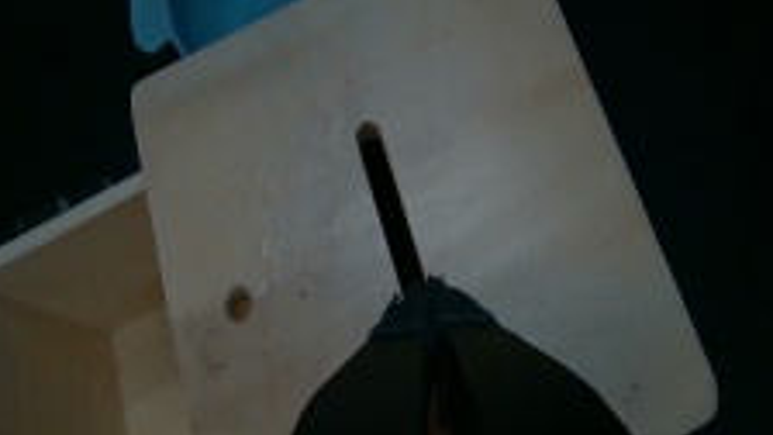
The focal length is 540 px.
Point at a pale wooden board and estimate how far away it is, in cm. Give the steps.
Pixel: (519, 188)
Edge pixels: (180, 367), (628, 176)
Size in the image = √((628 - 180)² + (367 - 176)²) = 487 px
Physical size ≈ 14.6 cm
Distance = focal length × physical size / size in the image = 540 × 14.6 / 487 = 16.2 cm
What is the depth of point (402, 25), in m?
0.185
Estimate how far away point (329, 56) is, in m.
0.185
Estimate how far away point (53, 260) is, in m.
0.205
